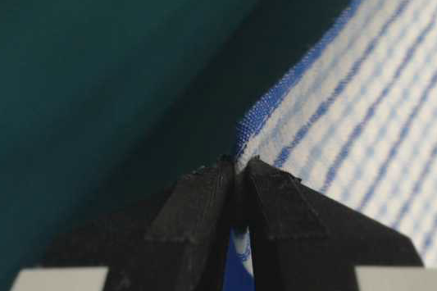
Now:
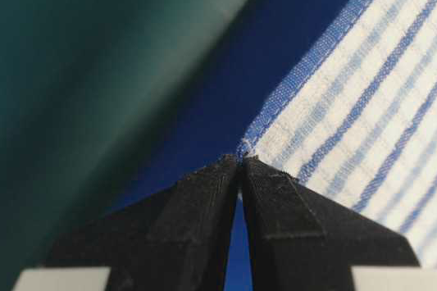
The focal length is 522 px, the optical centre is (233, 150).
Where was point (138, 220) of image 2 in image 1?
on the gripper
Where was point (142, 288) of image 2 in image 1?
on the gripper
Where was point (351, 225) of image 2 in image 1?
on the gripper
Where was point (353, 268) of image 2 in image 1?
on the gripper
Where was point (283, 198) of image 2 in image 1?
on the gripper
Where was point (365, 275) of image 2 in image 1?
on the gripper
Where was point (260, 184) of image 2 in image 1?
on the gripper
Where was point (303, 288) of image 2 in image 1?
on the gripper
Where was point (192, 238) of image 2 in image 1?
on the gripper
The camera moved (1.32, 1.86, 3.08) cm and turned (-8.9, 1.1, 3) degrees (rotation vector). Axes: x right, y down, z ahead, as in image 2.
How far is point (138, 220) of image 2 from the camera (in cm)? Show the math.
Match in image 1: it moves with the camera, so can't triangulate
Depth ≈ 10.3 cm
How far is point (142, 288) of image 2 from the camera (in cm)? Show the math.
Match in image 1: it moves with the camera, so can't triangulate
Depth ≈ 8.4 cm
